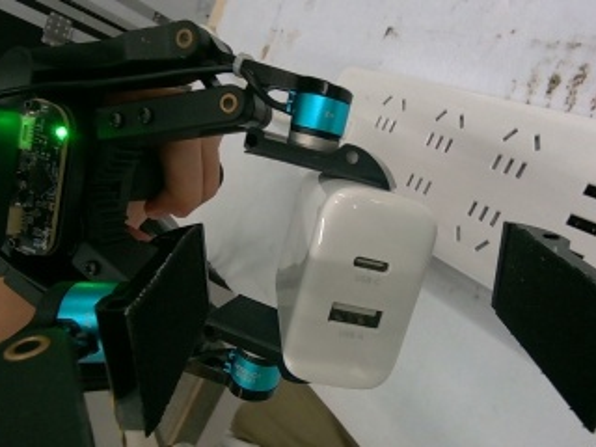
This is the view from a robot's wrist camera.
<question>What's the range from the camera to the power strip seen at <511, 159>?</question>
<answer>The depth is 190 mm.</answer>
<question>Between the surface at <494, 237> and the power strip seen at <511, 159>, how far is it?</question>
<answer>roughly 38 mm</answer>
<question>Tell me how far into the scene the surface at <213, 43> sits, measured from the camera.</question>
<answer>It's about 98 mm away.</answer>
<question>please estimate depth for the surface at <567, 194></question>
<answer>The surface at <567, 194> sits about 169 mm away.</answer>
